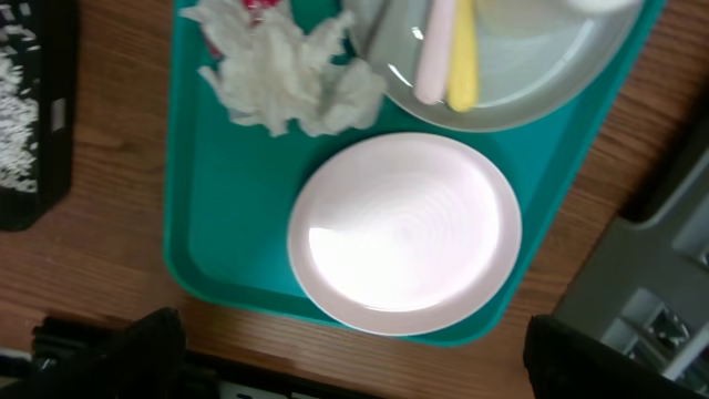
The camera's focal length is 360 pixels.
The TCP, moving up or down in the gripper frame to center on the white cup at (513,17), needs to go 7.7 cm up.
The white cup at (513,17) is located 20.9 cm from the end effector's fingertips.
